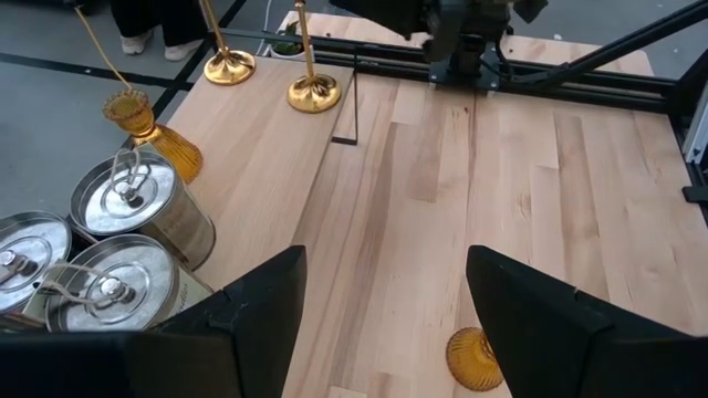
| further back: point (34,198) or the cylinders at pixel (133,208) | Point (34,198). |
| camera range to point (371,261) | 484 mm. |
| point (384,312) camera distance | 446 mm. |
| camera proximity point (486,23) vs point (33,257) | Point (33,257). |
| point (644,90)/point (408,279) farther from lens | Point (644,90). |
| line length point (33,257) to the cylinders at pixel (133,208) | 65 mm. |
